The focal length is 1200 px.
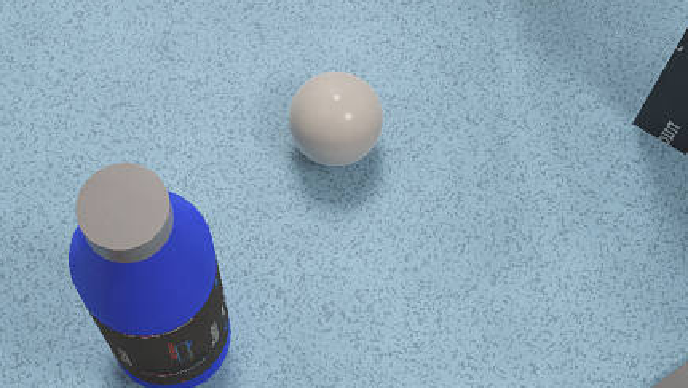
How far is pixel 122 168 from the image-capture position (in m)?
0.387

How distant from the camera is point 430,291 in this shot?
21.02 inches

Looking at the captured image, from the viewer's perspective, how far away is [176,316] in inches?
16.55

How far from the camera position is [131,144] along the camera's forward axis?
0.557 meters

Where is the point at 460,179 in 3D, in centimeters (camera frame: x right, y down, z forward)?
(5.4, -0.7, 55.5)

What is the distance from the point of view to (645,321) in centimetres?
53.2

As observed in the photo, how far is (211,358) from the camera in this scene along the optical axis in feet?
1.624

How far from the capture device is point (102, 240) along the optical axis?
14.86 inches

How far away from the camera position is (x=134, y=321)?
41.4 cm

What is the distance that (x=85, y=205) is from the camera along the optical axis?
1.252 ft
